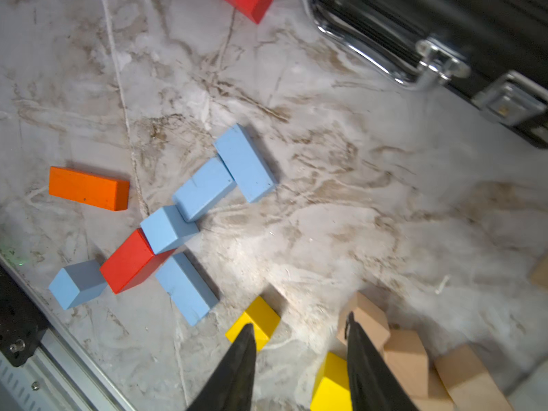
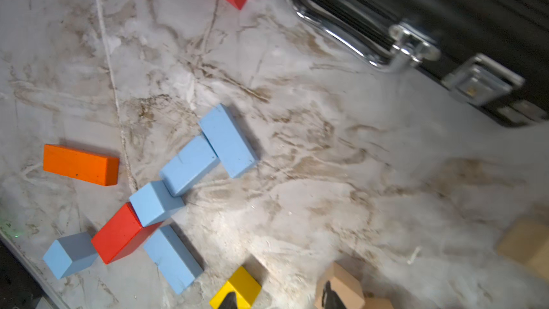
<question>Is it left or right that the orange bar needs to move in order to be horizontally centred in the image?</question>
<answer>right</answer>
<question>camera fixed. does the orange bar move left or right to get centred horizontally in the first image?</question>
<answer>right</answer>
